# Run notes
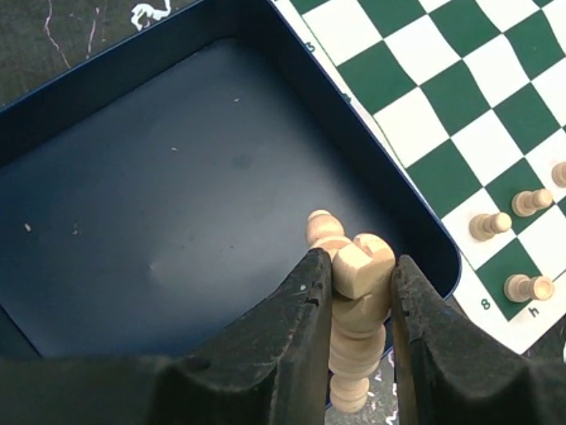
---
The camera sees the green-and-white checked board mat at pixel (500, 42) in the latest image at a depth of 13.3 inches.
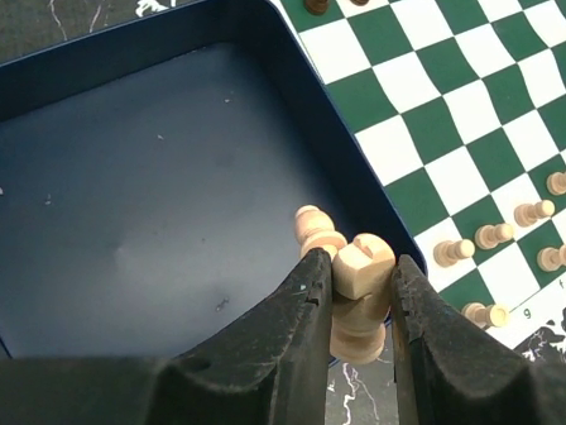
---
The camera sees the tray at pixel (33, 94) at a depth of 11.0 inches.
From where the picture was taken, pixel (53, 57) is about 10.2 inches away.
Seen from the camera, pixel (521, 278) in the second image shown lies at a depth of 13.7 inches.
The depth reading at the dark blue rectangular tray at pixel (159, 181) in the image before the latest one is 11.8 inches.
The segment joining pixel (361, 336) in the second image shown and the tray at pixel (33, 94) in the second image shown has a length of 8.4 inches.
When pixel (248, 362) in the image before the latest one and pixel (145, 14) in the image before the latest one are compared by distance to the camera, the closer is pixel (248, 362) in the image before the latest one.
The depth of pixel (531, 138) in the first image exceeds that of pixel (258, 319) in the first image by 9.3 inches.
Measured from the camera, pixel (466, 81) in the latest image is 14.4 inches away.
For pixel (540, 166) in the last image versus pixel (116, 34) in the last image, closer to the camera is pixel (116, 34) in the last image.
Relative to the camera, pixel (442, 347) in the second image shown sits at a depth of 3.2 inches.
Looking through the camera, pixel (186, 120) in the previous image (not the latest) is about 12.1 inches away.
